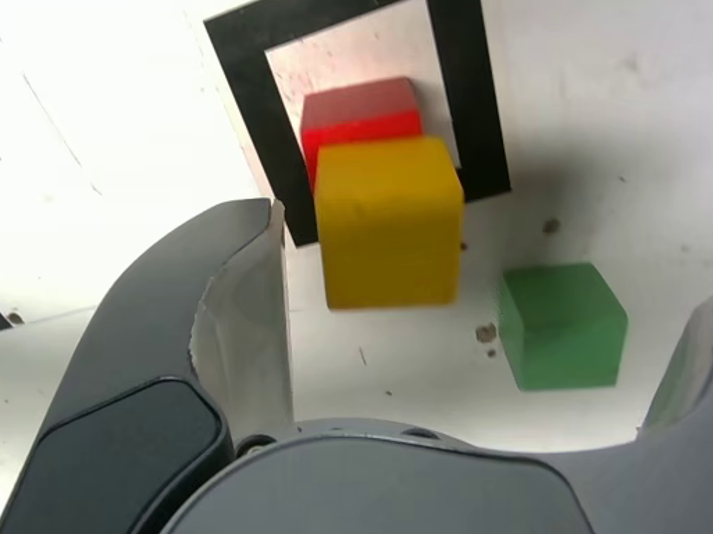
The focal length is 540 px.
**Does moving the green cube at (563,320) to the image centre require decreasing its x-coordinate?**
yes

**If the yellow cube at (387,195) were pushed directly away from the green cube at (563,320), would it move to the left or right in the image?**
left

